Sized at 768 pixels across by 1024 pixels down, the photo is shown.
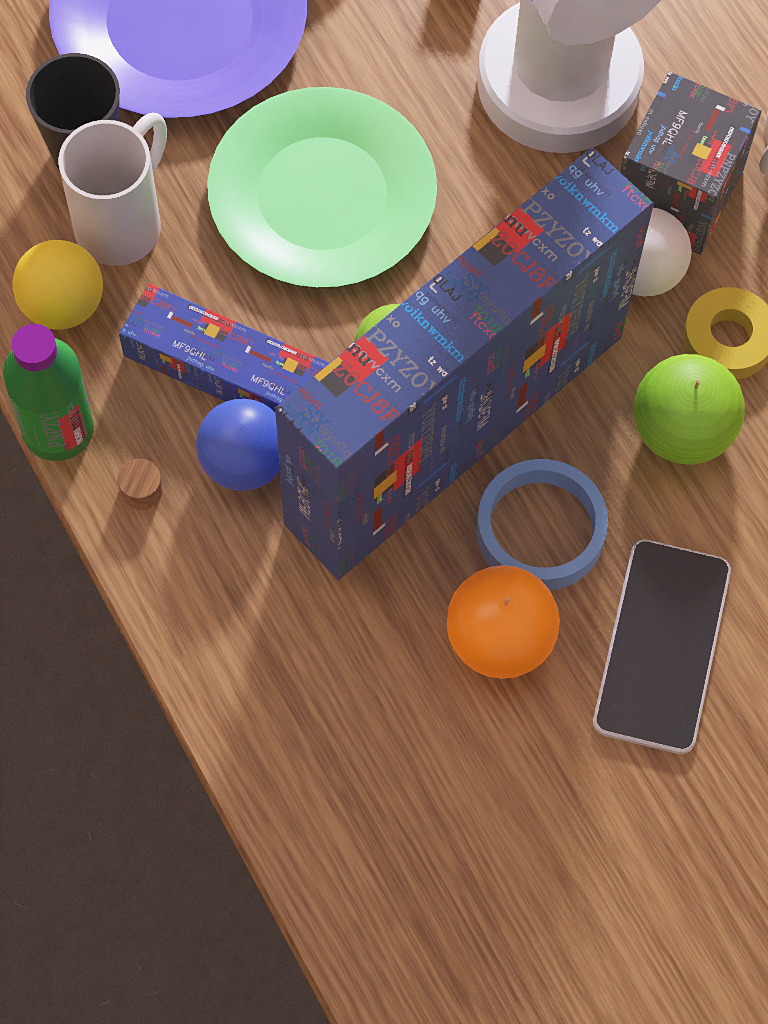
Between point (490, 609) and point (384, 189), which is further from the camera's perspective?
point (384, 189)

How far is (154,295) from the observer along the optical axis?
170.4 centimetres

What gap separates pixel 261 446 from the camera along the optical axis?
1636mm

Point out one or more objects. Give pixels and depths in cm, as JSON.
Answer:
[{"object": "box", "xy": [691, 153], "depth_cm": 169.9}]

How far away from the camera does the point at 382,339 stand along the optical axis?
1.508 meters

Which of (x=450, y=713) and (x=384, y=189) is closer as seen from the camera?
(x=450, y=713)

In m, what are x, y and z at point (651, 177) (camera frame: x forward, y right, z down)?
(1.703, 0.198, -0.248)

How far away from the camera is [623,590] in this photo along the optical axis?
1654mm

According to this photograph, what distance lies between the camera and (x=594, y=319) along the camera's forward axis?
5.411 feet

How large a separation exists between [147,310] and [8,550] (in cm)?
73.9

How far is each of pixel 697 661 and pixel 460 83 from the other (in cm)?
51.0

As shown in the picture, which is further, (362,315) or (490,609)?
(362,315)

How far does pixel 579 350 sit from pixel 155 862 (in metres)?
0.828

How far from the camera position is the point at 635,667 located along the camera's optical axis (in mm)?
1632

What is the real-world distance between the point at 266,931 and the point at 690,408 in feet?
2.743

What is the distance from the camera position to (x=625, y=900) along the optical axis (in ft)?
5.173

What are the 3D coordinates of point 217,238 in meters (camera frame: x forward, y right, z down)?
(1.767, -0.128, -0.210)

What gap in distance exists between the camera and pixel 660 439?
1.653 m
